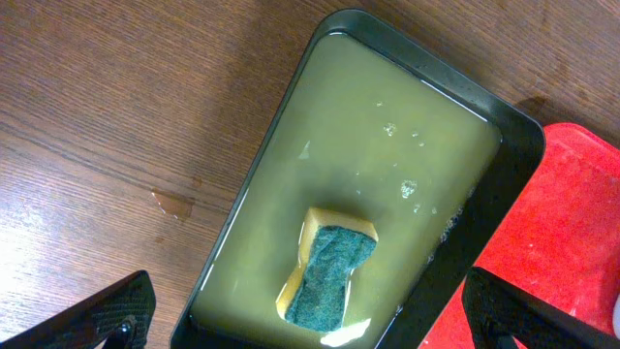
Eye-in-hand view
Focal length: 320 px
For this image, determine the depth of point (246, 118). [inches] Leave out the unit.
8.9
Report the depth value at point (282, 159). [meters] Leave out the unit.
0.235
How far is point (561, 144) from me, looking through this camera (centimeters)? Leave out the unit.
27.1
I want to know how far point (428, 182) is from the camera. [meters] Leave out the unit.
0.260
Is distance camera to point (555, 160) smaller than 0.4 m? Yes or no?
Yes
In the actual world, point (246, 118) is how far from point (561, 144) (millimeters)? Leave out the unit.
269
